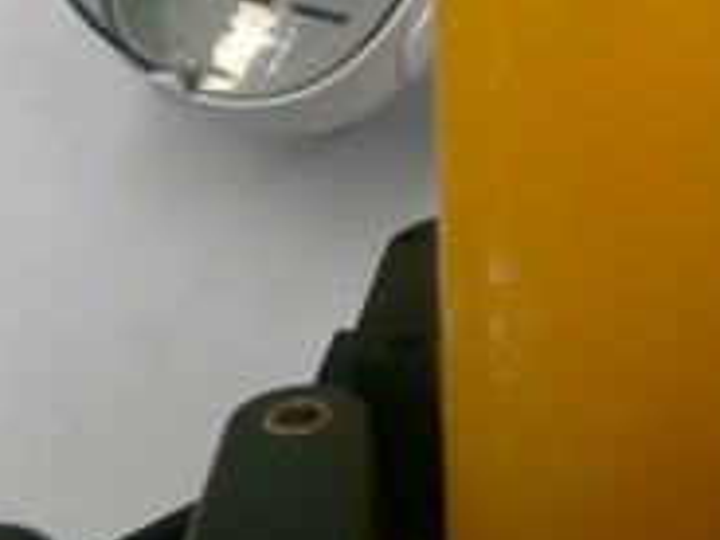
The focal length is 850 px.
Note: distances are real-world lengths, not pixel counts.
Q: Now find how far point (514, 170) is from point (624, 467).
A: approximately 3 cm
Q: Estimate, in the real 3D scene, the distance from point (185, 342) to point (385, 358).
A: approximately 16 cm
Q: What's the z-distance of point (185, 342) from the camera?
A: approximately 24 cm
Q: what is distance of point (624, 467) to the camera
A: approximately 7 cm
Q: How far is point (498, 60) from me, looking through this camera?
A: approximately 7 cm
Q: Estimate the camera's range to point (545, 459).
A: approximately 7 cm
